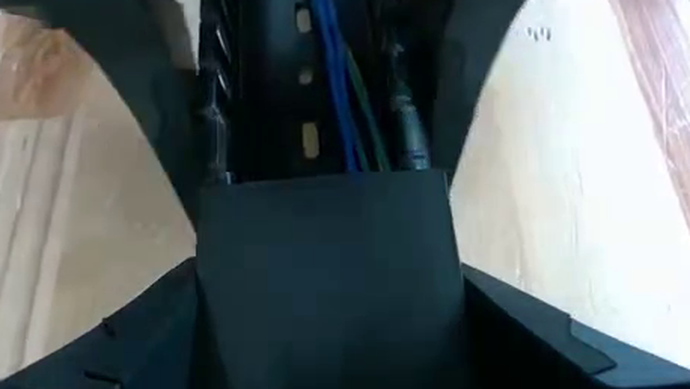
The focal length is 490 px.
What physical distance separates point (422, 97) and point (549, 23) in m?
0.081

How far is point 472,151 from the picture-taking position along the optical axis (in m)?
0.150

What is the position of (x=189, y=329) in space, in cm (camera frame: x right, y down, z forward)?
(-2.6, 2.3, 8.0)

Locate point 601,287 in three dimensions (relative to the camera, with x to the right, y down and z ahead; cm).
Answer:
(6.7, 2.4, 13.6)

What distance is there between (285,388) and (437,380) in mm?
25

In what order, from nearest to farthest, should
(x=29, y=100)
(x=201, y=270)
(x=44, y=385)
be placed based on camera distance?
1. (x=44, y=385)
2. (x=201, y=270)
3. (x=29, y=100)

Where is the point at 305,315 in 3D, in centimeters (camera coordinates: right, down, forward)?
(-0.7, 2.1, 8.4)

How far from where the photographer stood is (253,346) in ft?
0.271

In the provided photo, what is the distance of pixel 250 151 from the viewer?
0.115m

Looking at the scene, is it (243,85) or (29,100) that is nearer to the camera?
(243,85)

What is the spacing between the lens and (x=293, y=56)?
0.123 m

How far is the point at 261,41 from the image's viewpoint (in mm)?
123

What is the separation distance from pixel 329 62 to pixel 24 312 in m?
0.110

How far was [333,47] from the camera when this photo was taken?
0.121 meters

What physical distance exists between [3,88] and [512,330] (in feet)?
0.577

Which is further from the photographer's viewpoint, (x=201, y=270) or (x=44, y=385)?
(x=201, y=270)

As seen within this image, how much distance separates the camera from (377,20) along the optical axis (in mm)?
121

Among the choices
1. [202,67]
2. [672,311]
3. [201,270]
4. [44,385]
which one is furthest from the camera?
[672,311]

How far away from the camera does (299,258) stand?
8.8 cm

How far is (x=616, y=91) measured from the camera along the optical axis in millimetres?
158

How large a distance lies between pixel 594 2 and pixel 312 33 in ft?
0.343
